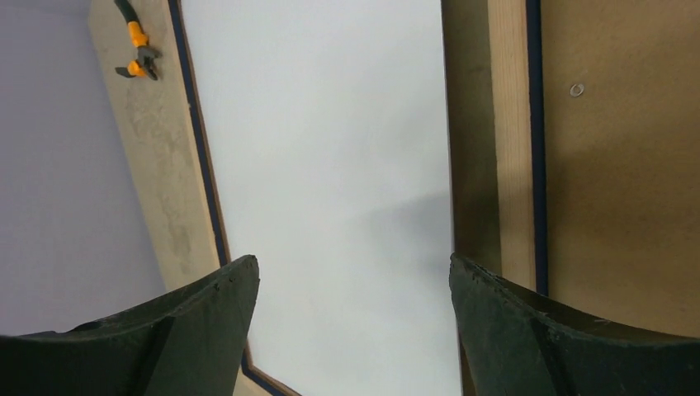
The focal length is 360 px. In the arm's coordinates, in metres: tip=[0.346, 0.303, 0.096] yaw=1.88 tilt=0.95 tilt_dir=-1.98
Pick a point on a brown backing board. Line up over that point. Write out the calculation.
Brown backing board: at (621, 47)
Where the gripper would land: (450, 226)
Gap right in the picture ~ 0.066 m
Gap up in the picture ~ 0.085 m
Picture right, in the arm's axes = (cos(yaw), sin(yaw)) = (cos(1.88), sin(1.88)) = (-0.304, 0.953)
Picture up, in the arm's axes = (-sin(yaw), cos(yaw)) = (-0.953, -0.304)
Move = gap right * picture right + gap up * picture up = 0.066 * (-0.304, 0.953) + 0.085 * (-0.953, -0.304) = (-0.101, 0.037) m
Target = tip + move = (0.346, 0.303) + (-0.101, 0.037) = (0.245, 0.340) m
Distance to move = sqrt((-0.101)**2 + 0.037**2) = 0.108 m
Already lined up (within 0.02 m)? 0.108 >= 0.02, so no
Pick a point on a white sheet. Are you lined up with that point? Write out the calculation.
White sheet: at (319, 72)
Where the gripper would land: (450, 226)
Gap right in the picture ~ -0.103 m
Gap up in the picture ~ 0.089 m
Picture right, in the arm's axes = (cos(yaw), sin(yaw)) = (cos(1.88), sin(1.88)) = (-0.304, 0.953)
Picture up, in the arm's axes = (-sin(yaw), cos(yaw)) = (-0.953, -0.304)
Move = gap right * picture right + gap up * picture up = -0.103 * (-0.304, 0.953) + 0.089 * (-0.953, -0.304) = (-0.054, -0.125) m
Target = tip + move = (0.346, 0.303) + (-0.054, -0.125) = (0.292, 0.178) m
Distance to move = sqrt((-0.054)**2 + (-0.125)**2) = 0.136 m
Lined up (within 0.02 m)? 0.136 >= 0.02, so no
